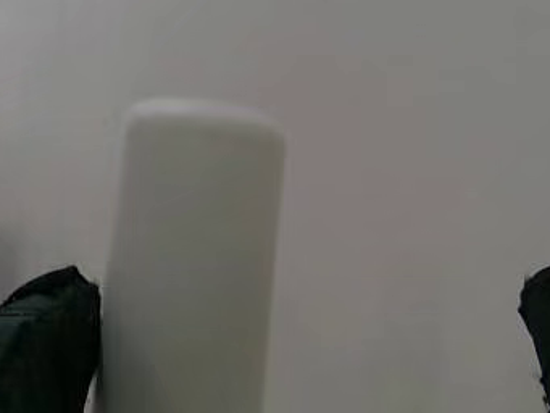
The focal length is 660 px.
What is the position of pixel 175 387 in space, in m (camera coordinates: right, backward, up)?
(-0.014, -0.090, -0.026)

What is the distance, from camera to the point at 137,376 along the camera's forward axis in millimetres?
90

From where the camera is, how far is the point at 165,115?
9.2 cm

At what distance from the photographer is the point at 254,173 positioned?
0.314 feet

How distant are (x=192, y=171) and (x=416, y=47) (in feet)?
0.425

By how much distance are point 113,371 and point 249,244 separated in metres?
0.027

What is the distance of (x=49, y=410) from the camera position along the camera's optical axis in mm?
77

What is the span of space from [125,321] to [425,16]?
147 mm

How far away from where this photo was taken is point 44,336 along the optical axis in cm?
7.9

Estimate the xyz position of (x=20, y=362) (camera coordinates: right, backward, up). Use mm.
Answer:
(-29, -72, -18)

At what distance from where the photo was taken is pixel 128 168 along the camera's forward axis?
94 mm

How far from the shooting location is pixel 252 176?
0.314 ft

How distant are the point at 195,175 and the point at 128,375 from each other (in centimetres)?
3.0

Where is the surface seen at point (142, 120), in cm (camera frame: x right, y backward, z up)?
(-1.9, -9.3, 1.2)

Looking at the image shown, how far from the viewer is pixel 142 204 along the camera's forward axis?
0.092 meters

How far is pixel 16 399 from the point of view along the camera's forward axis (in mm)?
69
